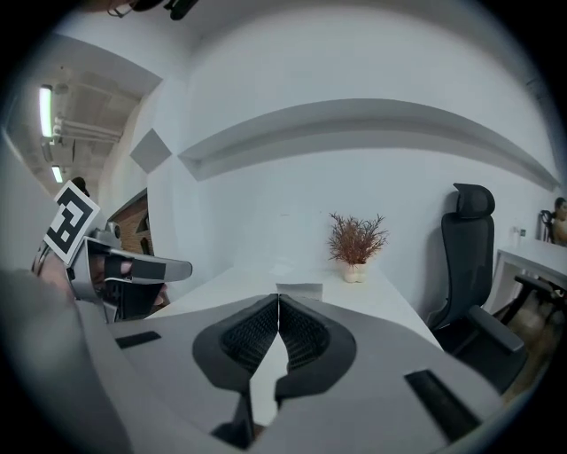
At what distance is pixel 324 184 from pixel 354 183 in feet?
0.45

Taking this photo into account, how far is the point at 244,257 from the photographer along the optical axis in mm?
740

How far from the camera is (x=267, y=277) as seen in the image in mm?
599

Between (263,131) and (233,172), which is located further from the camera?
(233,172)

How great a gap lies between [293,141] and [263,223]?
0.45 meters

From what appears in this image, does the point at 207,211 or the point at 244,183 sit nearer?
the point at 244,183

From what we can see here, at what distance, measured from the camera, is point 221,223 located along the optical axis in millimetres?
759

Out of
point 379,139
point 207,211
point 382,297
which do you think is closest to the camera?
point 382,297

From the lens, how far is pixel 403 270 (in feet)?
1.68

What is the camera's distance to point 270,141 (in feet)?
2.05

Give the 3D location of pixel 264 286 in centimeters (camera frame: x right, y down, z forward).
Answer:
(-7.3, 24.5, 52.3)

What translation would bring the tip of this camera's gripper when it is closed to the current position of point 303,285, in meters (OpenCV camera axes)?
(0.076, 0.138, 0.308)

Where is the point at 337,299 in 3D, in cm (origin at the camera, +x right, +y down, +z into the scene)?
(18.5, 23.8, 39.4)

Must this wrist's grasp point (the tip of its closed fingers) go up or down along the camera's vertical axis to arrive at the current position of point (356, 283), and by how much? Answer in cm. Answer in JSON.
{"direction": "down", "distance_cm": 16.7}

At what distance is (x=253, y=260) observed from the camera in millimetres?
726

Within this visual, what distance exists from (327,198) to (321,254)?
0.27 meters

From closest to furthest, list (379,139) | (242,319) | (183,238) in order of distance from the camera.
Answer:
(242,319)
(379,139)
(183,238)

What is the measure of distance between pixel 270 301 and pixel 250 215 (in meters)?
0.64

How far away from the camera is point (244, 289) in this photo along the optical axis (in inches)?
20.00

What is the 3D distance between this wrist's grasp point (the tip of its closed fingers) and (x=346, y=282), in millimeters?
495

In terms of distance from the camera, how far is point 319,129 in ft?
1.82

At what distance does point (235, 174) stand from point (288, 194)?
0.33 meters

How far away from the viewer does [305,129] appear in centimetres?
57.3

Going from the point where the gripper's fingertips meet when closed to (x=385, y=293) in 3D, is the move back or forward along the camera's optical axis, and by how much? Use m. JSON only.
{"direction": "forward", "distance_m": 0.259}

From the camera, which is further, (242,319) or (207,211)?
(207,211)

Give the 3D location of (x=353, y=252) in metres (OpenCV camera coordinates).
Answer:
(0.269, 0.093, 0.463)

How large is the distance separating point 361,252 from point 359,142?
49.9 cm
